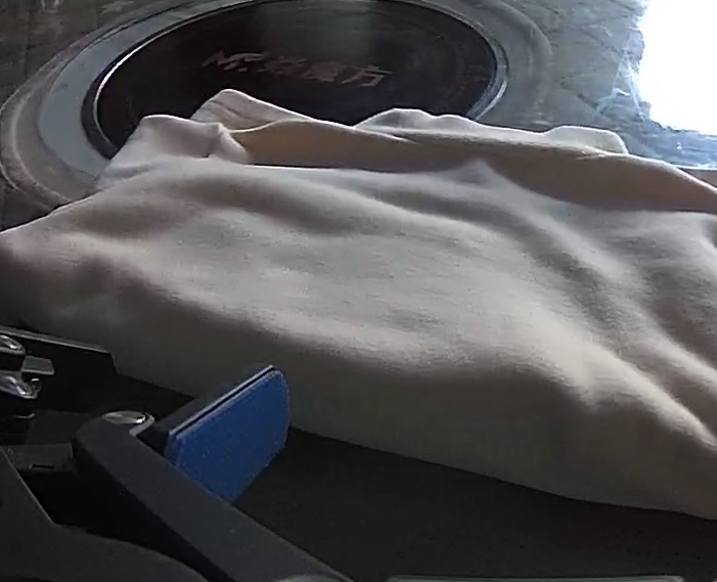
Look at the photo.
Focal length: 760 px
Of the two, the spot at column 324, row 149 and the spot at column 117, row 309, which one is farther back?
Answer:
I'd go with the spot at column 324, row 149.
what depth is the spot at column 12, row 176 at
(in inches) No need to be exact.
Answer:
13 inches from the camera.
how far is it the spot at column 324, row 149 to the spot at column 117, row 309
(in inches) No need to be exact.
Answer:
Roughly 4 inches.
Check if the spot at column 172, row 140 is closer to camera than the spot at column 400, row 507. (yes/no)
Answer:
No
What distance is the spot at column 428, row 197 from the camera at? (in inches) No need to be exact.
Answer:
About 10 inches from the camera.
